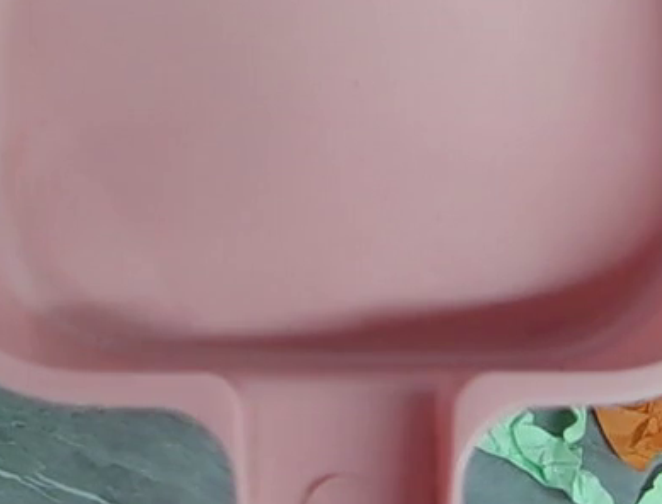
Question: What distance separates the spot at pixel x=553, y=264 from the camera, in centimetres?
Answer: 12 cm.

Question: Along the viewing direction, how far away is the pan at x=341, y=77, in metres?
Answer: 0.12 m.

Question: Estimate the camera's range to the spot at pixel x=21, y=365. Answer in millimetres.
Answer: 76 mm.

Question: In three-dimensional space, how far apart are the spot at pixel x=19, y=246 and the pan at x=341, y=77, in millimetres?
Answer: 61 mm.

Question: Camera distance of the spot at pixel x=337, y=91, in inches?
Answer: 5 in.

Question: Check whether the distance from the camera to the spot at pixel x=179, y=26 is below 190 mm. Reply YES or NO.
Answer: YES.

